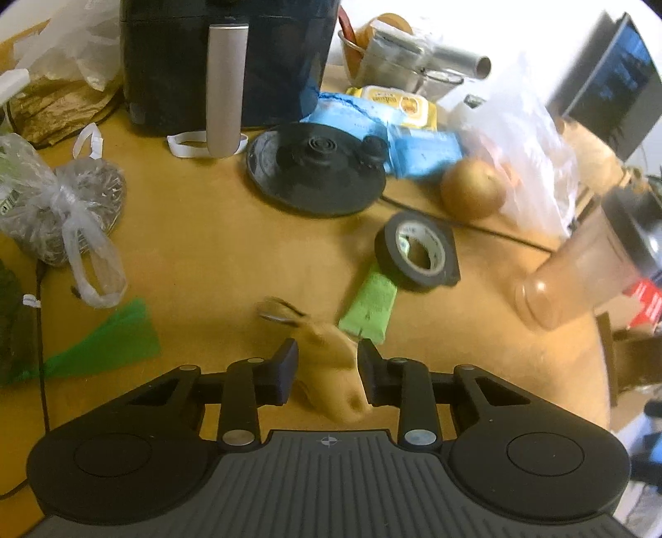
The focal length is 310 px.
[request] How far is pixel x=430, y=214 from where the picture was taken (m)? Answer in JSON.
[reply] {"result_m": 0.288}
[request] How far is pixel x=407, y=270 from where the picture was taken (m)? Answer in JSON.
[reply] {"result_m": 0.221}
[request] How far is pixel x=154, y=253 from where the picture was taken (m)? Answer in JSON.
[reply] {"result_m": 0.214}
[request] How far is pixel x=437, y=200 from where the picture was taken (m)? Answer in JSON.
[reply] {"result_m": 0.319}
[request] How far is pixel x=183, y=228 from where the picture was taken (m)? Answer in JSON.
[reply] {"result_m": 0.232}
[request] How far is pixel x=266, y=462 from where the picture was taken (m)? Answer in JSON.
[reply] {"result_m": 0.051}
